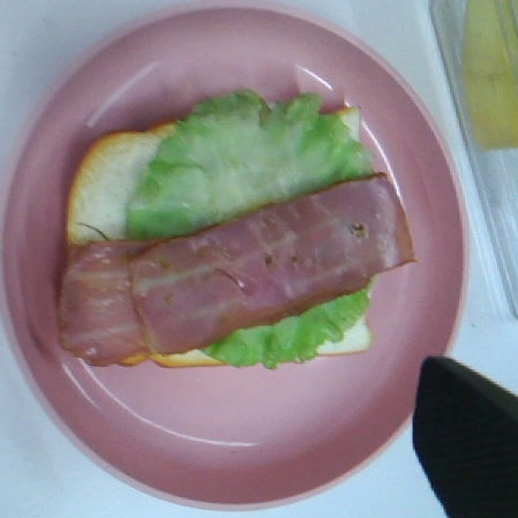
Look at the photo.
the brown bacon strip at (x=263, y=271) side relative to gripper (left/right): right
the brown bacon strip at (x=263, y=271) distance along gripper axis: 12 cm
